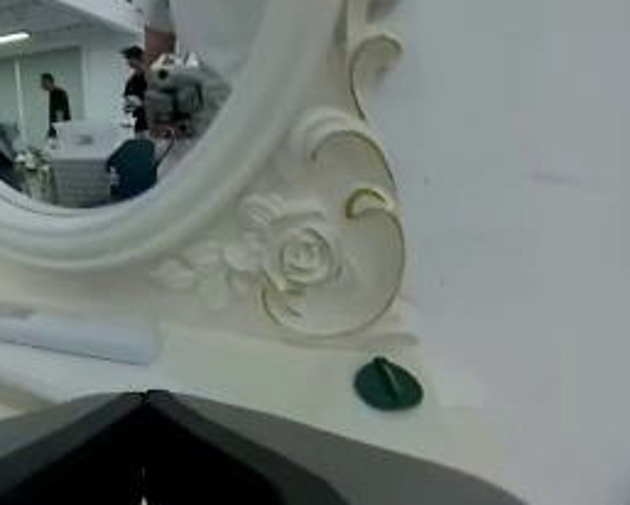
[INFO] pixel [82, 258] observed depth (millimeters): 297
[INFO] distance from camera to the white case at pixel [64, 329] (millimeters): 271
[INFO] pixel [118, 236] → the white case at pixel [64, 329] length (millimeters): 99
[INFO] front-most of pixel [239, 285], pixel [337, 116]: pixel [337, 116]
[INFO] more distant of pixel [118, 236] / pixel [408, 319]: pixel [408, 319]
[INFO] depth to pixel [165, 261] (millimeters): 315
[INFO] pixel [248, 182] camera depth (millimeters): 287
